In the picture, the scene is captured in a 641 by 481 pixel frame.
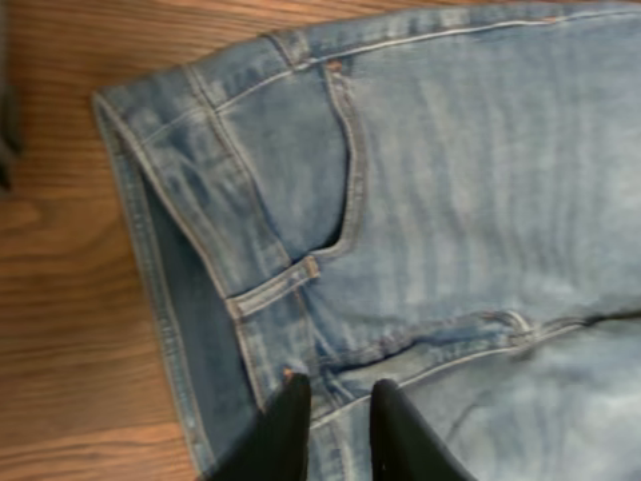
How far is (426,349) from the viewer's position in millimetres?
283

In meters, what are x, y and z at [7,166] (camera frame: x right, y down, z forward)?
(-0.128, -0.030, 0.183)

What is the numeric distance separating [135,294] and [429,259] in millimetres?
168

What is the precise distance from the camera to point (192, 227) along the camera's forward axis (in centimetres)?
22.3

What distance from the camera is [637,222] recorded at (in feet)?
1.037

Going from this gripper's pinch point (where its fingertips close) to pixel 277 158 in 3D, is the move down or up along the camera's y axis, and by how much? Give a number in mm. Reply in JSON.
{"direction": "up", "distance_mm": 77}

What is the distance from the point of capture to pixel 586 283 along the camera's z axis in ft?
1.029

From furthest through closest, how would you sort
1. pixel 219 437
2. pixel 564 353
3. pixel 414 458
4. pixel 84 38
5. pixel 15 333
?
pixel 564 353 > pixel 219 437 > pixel 15 333 > pixel 84 38 > pixel 414 458

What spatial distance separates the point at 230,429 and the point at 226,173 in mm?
149

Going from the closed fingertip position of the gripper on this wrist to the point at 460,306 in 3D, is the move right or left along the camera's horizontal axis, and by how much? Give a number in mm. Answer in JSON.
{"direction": "right", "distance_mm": 89}

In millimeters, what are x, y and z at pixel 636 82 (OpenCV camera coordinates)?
(219, -110, 286)

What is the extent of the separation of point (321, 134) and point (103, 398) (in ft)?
0.593

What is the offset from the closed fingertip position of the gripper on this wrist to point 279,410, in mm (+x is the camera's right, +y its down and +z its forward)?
(-11, -5, -21)

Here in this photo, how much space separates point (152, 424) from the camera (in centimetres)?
24.4

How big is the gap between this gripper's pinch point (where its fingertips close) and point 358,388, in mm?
187

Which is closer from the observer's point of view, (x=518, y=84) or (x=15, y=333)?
(x=15, y=333)

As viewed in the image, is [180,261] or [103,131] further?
[180,261]

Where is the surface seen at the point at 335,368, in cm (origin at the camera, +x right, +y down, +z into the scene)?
(1.0, 7.8, 26.6)

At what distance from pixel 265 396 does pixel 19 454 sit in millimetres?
126

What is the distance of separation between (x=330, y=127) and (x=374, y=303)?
10.8 centimetres

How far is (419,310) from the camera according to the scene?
275 millimetres

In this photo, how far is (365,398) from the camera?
0.896ft

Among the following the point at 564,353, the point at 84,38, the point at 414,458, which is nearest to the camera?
the point at 414,458

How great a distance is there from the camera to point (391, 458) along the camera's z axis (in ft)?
0.206

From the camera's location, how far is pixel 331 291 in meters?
0.253

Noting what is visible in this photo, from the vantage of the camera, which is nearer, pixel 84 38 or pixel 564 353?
pixel 84 38

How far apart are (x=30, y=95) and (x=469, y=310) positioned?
26.8cm
